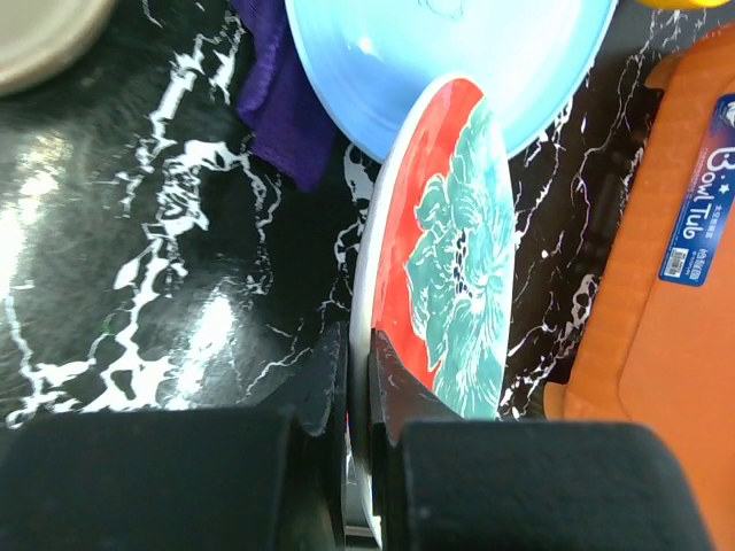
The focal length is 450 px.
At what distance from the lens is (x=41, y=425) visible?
33 mm

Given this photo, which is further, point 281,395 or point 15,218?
point 15,218

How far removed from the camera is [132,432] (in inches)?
1.30

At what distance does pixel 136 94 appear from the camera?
0.642 ft

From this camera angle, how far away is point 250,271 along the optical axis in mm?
234

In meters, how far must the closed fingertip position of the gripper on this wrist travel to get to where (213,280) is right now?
0.111

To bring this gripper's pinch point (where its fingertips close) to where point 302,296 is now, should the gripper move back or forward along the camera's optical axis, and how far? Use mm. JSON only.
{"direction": "forward", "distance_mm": 101}

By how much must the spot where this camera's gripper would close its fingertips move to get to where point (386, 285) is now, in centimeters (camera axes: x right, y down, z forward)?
(0.8, -1.7, 0.3)

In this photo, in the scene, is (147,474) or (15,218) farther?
(15,218)

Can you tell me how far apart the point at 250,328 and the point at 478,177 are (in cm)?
14.7

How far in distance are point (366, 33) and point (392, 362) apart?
0.175 m

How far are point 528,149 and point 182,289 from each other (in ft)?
0.771

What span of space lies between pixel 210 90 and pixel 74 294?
113mm

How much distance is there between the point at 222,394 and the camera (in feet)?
0.790

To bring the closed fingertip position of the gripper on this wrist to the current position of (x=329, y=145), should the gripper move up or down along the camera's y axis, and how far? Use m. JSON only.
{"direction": "up", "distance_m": 0.086}

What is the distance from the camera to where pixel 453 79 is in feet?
0.565

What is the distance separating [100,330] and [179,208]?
6.8cm

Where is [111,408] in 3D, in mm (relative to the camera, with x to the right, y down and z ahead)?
(-126, 63, 218)

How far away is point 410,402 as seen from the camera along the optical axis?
85mm

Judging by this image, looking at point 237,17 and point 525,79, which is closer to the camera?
point 237,17

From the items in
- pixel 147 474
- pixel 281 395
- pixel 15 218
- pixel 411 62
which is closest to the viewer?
pixel 147 474

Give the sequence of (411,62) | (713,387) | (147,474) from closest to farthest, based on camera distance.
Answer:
(147,474), (411,62), (713,387)

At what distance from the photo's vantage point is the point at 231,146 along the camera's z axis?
217 millimetres

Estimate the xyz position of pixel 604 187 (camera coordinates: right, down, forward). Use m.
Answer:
(0.181, -0.071, 0.341)

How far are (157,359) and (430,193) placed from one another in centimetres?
15.6

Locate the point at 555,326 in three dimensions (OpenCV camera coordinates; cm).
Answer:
(14.5, 3.7, 34.8)

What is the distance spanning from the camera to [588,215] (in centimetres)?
33.9
